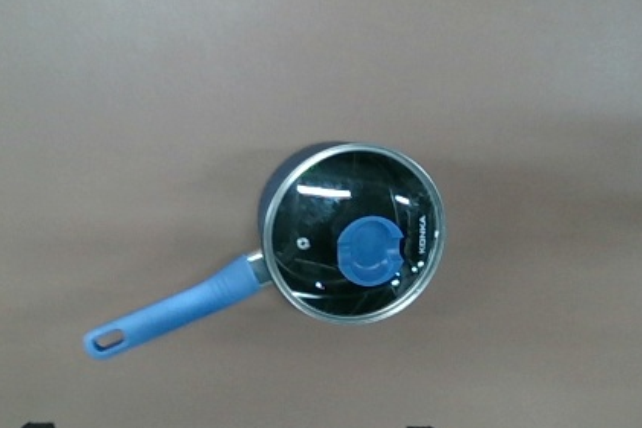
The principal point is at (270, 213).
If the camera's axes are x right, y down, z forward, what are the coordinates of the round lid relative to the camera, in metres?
(0.076, 0.004, 0.534)
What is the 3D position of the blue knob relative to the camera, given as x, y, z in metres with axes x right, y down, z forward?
(0.083, 0.027, 0.502)
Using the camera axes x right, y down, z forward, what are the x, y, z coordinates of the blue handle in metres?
(-0.034, 0.064, 0.537)
